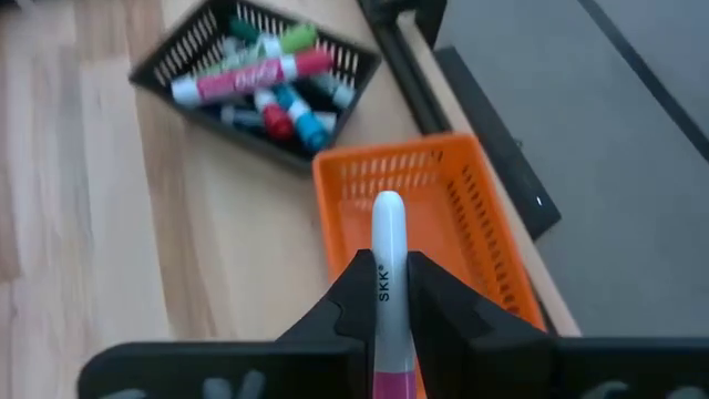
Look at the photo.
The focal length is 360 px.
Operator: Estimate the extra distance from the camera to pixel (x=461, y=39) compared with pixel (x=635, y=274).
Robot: ~35.9 cm
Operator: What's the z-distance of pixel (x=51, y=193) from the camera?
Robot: ~27.6 cm
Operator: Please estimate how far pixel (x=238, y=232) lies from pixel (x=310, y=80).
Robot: ~13.5 cm
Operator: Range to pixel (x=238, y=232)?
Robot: ~27.1 cm
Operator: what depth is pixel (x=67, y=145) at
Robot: ~29.2 cm
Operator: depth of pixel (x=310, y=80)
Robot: ~29.6 cm
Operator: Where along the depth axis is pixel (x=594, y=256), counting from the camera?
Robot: ~114.5 cm
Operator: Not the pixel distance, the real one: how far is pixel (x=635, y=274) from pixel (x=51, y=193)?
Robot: ~143.4 cm
